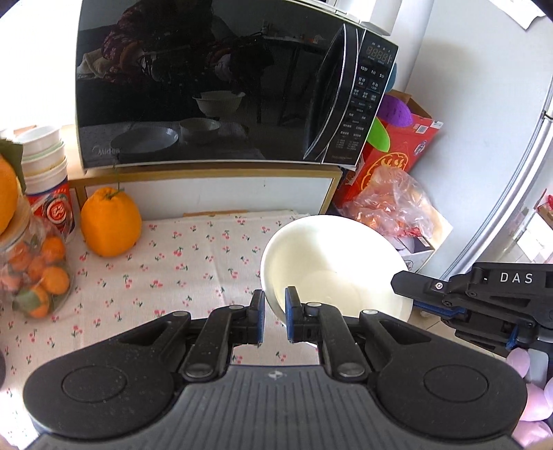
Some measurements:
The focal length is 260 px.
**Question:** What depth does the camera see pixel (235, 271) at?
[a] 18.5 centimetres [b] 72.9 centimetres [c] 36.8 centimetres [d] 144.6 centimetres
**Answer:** [c]

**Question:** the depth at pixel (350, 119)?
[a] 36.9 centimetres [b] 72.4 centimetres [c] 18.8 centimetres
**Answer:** [a]

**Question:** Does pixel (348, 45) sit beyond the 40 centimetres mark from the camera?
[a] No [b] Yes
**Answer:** [a]

